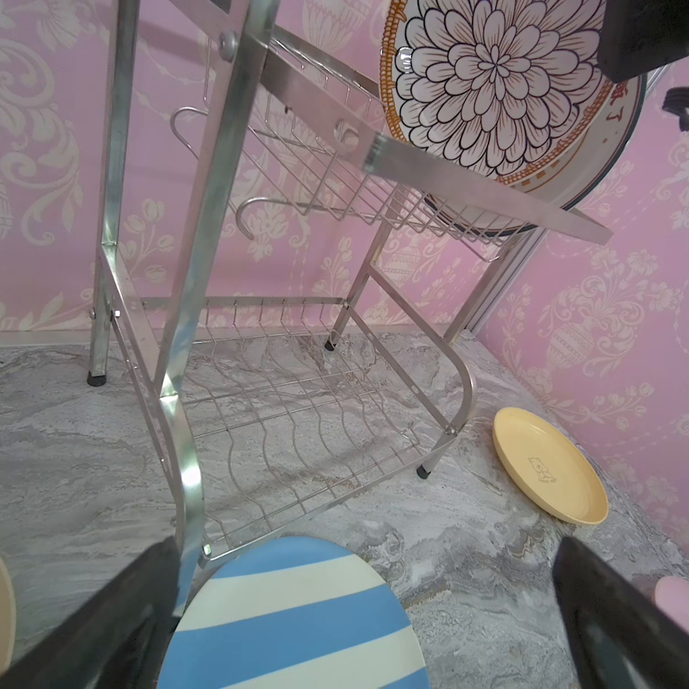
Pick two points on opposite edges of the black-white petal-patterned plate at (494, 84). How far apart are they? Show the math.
True size ≈ 19.2 cm
Edges: (382, 92), (610, 92)
Size in pixels = 610 − 382 = 228 px
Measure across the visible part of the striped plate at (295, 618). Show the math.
True size ≈ 18.4 cm
Edges: (185, 612), (405, 612)
Size in pixels = 405 − 185 = 220 px
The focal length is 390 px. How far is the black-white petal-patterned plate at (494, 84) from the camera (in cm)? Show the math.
Depth = focal length × true size ÷ size in pixels = 390 × 19.2 ÷ 228 = 32.8 cm
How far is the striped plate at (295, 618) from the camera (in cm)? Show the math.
Depth = focal length × true size ÷ size in pixels = 390 × 18.4 ÷ 220 = 32.6 cm
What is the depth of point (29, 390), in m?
0.35
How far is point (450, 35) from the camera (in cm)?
34.1
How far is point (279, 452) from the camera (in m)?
0.43
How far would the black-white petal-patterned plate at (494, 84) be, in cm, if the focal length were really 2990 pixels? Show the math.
Depth = focal length × true size ÷ size in pixels = 2990 × 19.2 ÷ 228 = 251.8 cm
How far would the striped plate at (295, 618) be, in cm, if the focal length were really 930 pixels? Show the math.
Depth = focal length × true size ÷ size in pixels = 930 × 18.4 ÷ 220 = 77.8 cm
